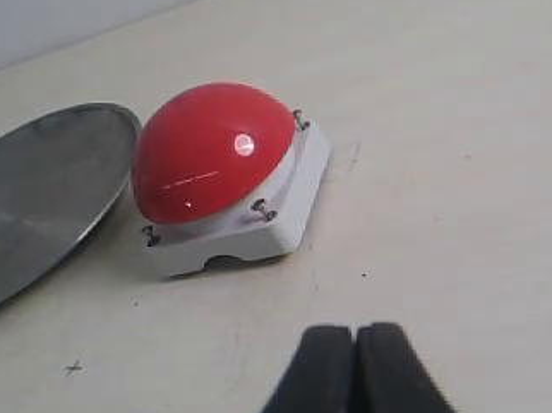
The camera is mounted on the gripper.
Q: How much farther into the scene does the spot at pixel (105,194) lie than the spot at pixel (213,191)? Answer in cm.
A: ~13.9 cm
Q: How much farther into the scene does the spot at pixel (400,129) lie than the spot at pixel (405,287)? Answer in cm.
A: ~8.7 cm
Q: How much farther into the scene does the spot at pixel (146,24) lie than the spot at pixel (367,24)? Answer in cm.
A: ~18.4 cm
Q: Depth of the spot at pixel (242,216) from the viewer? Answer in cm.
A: ~41.2 cm
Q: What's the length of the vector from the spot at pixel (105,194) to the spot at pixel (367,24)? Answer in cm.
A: ~20.5 cm
